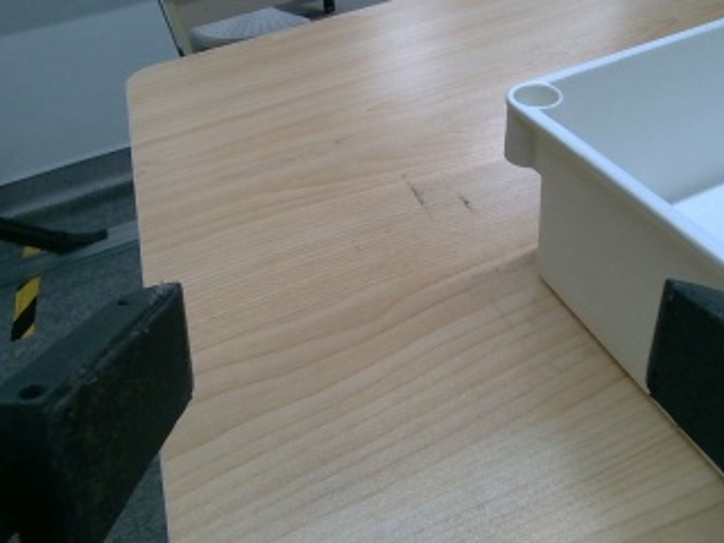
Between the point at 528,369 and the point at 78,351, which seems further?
the point at 528,369

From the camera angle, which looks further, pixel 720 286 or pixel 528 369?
pixel 528 369

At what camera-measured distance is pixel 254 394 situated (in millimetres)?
200

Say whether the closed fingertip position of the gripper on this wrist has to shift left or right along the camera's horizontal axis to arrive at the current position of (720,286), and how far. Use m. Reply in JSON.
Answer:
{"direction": "right", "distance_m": 0.079}

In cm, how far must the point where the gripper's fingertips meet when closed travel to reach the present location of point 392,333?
10.1

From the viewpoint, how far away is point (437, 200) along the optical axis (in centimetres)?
26.7

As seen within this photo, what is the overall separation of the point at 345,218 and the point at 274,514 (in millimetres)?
151

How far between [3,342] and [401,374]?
3.650 feet

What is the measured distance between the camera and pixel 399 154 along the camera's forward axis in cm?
29.8

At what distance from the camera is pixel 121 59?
1217mm

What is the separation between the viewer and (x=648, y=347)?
165mm

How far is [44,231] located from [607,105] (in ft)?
3.987

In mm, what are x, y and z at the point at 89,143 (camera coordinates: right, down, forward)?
(-735, -345, 1319)

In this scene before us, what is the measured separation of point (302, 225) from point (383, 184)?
0.053 metres

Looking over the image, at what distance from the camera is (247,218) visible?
276 millimetres

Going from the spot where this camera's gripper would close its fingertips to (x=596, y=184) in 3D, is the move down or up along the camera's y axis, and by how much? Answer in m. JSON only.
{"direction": "up", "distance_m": 0.034}

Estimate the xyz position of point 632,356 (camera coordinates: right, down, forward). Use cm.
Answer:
(9.8, 3.1, 17.7)

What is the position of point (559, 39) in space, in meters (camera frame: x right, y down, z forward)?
(0.152, -0.179, 0.375)

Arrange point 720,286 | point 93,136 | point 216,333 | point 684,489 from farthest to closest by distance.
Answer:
point 93,136
point 216,333
point 684,489
point 720,286

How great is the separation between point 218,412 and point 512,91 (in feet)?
0.548

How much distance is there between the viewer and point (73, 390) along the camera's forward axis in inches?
2.42

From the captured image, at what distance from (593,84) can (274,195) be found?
0.174 metres

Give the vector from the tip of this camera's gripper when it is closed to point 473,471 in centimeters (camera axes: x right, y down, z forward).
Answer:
(2.9, 6.2, 5.6)

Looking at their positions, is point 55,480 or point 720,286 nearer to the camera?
point 55,480

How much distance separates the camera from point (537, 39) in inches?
14.97

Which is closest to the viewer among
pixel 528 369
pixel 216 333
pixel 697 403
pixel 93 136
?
pixel 697 403

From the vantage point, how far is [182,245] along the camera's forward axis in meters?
0.268
